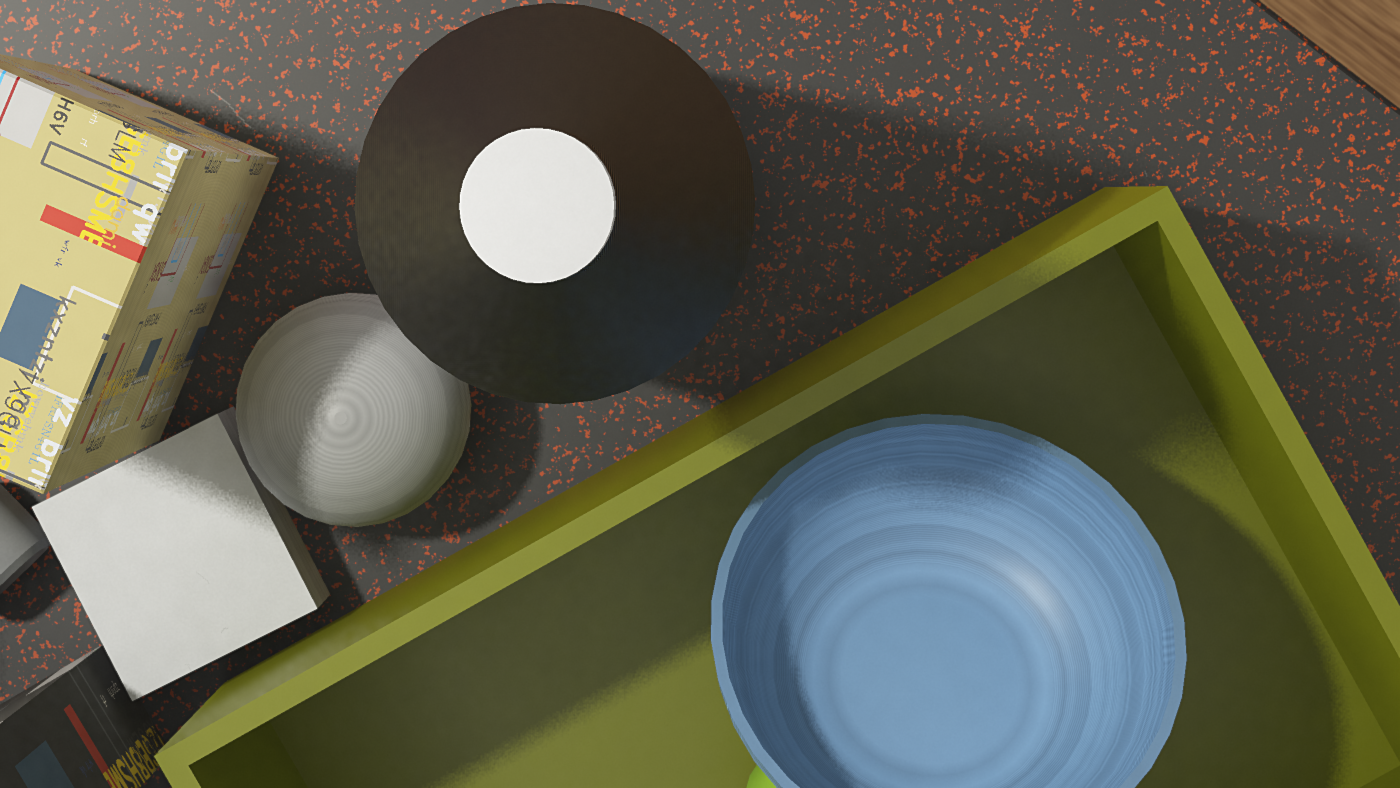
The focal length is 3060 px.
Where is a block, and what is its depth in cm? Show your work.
Location: (181, 555)
Endpoints: (82, 604), (282, 503)
Apparent size = √((282 − 82)² + (604 − 503)²) = 224 px
True size ≈ 6.4 cm
Depth = focal length × true size / apparent size = 3060 × 6.4 / 224 = 87.4 cm
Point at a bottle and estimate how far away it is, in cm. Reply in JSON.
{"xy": [554, 203], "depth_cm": 59.5}
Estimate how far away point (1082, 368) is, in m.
0.905
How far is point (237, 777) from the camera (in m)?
0.838
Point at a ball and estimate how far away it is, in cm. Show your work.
Location: (349, 414)
Endpoints: (264, 335), (429, 497)
Apparent size = √((429 − 264)² + (497 − 335)²) = 231 px
True size ≈ 6.5 cm
Depth = focal length × true size / apparent size = 3060 × 6.5 / 231 = 86.1 cm
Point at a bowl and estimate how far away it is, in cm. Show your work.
Location: (946, 616)
Endpoints: (712, 601), (1178, 601)
Apparent size = 1178 − 712 = 466 px
True size ≈ 12.6 cm
Depth = focal length × true size / apparent size = 3060 × 12.6 / 466 = 82.7 cm
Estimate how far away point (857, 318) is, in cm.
90.7
